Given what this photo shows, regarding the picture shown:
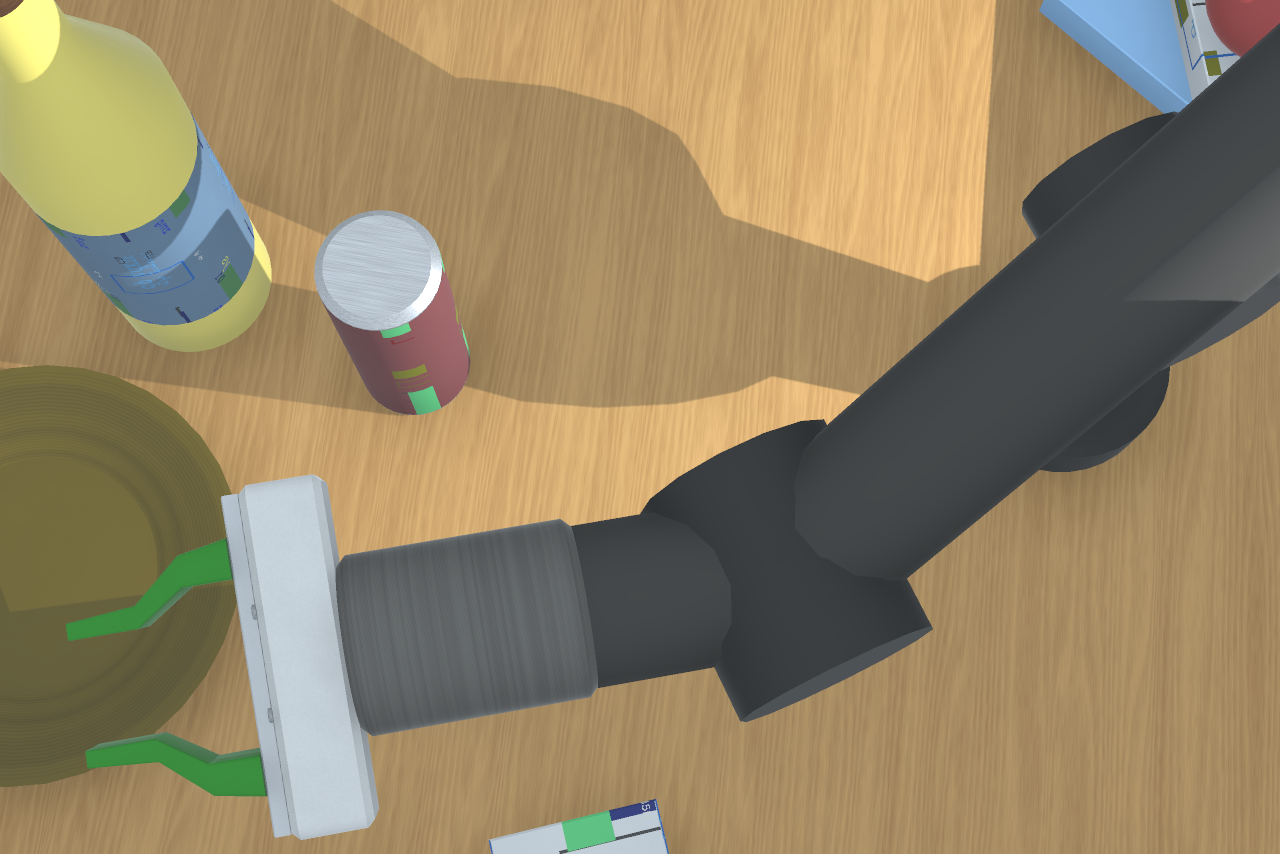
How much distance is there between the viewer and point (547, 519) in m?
0.826

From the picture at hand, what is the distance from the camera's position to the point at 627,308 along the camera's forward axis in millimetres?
855

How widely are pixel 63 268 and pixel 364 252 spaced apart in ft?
0.728

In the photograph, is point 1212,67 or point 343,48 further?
point 343,48

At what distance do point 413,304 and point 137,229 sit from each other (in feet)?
0.378

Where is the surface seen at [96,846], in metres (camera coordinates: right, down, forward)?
(-0.245, 0.189, 0.785)

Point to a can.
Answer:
(394, 310)

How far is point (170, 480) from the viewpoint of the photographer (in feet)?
2.689

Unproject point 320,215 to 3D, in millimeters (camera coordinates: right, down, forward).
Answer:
(-159, -106, 868)

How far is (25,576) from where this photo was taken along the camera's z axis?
2.673ft

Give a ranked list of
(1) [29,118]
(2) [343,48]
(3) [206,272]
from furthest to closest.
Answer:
(2) [343,48] → (3) [206,272] → (1) [29,118]

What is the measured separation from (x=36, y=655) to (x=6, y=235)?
0.699 feet

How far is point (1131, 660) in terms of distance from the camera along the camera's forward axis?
0.808 metres

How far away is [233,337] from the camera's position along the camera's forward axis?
84.9 centimetres

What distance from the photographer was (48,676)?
0.802 metres

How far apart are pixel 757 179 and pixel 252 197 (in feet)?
0.831

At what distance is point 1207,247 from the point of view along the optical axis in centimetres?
50.4

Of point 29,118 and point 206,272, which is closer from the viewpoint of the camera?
point 29,118
